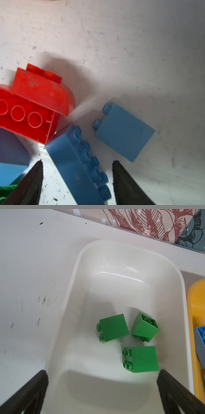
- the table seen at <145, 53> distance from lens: 113 millimeters
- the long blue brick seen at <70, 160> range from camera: 86 millimeters
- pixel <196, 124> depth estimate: 123 millimeters
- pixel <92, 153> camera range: 117 millimeters
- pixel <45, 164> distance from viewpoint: 113 millimeters
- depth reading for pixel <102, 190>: 98 millimeters
